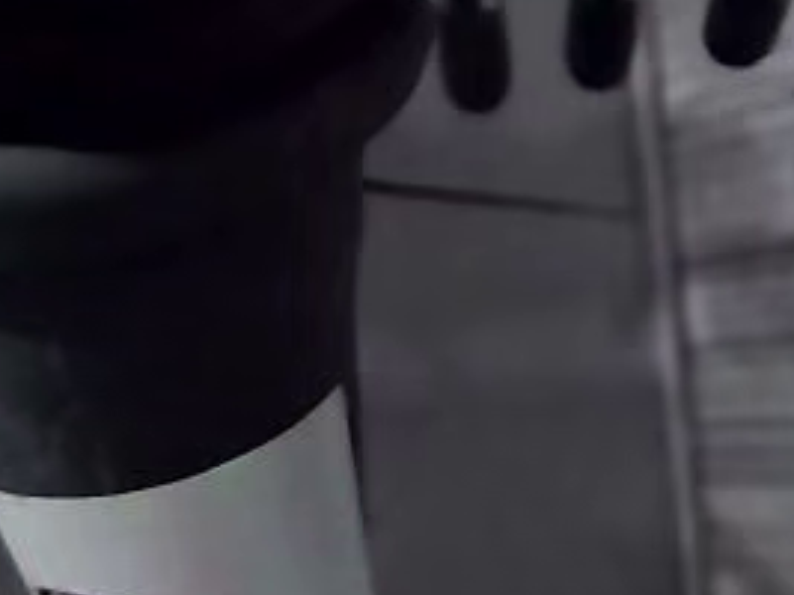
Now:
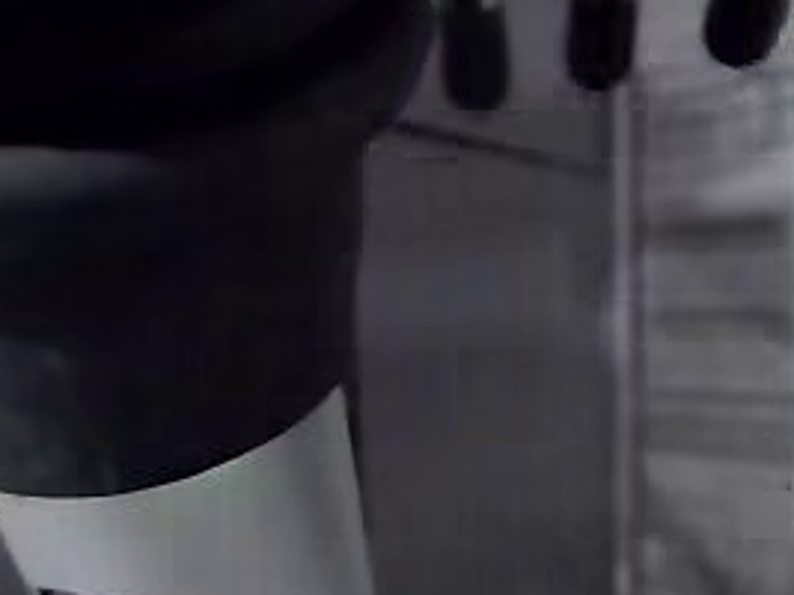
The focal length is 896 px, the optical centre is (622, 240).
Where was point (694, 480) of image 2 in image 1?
[761, 512]
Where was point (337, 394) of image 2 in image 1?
on the gripper
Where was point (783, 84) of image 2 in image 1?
out of view
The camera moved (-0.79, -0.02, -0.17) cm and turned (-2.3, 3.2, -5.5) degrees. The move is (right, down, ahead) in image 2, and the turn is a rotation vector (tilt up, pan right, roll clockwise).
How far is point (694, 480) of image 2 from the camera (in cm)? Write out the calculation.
Same point in image 1: (761, 512)
Lens distortion: small
Without the rotation = (761, 512) rotated by (2.3, -3.2, 5.5) degrees = (684, 481)
Parallax in x = 684 - 694 = -10 px
Pixels from centre = 684 - 622 = 62 px
Depth = (focal length · move right - pixels from centre · move ahead) / parallax = (896 · (-0.79) - 62 · (-0.17)) / (-10) = (-707.84 - (-10.54)) / (-10) = -697.3 / (-10) = 69.7 cm
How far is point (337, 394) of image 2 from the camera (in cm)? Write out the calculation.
Same point in image 1: it moves with the camera, so can't triangulate
Depth ≈ 9.8 cm
